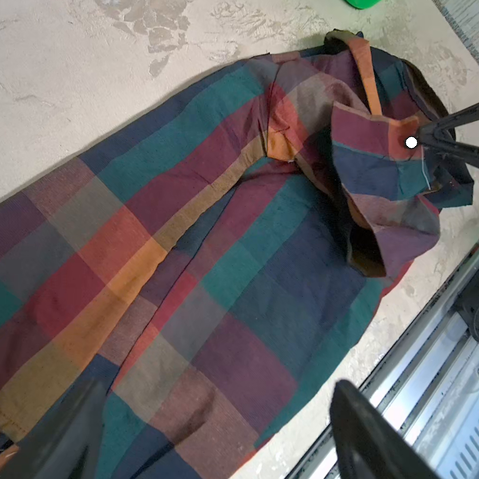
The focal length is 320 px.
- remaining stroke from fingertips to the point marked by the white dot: 253 mm
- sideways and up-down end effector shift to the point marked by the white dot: 200 mm to the right, 6 mm up
